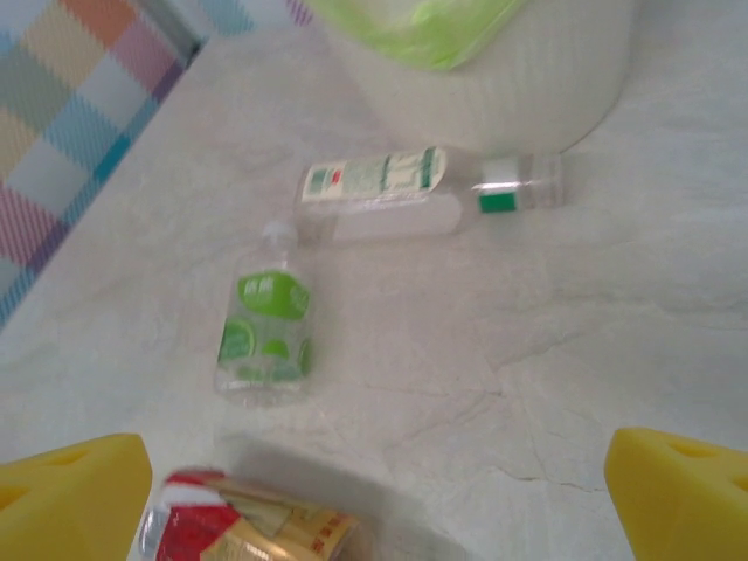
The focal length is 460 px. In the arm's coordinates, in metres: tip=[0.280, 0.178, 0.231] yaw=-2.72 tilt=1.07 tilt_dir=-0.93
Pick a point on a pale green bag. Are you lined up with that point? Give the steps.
Pale green bag: pixel (429, 34)
Going straight down, the gripper lands at: (515, 529)
Gap right in the image ≈ 0.013 m, after correcting for the viewing angle (in raw pixels, the point is left of the landing spot)
Gap up in the image ≈ 0.240 m
Image right, in the arm's axes = (cos(yaw), sin(yaw)) = (cos(-2.72), sin(-2.72)) = (-0.912, -0.409)
Image up, in the arm's axes = (-sin(yaw), cos(yaw)) = (0.409, -0.912)
Move = gap right * image right + gap up * image up = 0.013 * (-0.912, -0.409) + 0.240 * (0.409, -0.912) = (0.086, -0.224) m
New position = tip + move = (0.280, 0.178) + (0.086, -0.224) = (0.366, -0.046) m
Length of the move = sqrt(0.086^2 + (-0.224)^2) = 0.240 m
Lined up (within 0.02 m)? 0.240 >= 0.02, so no
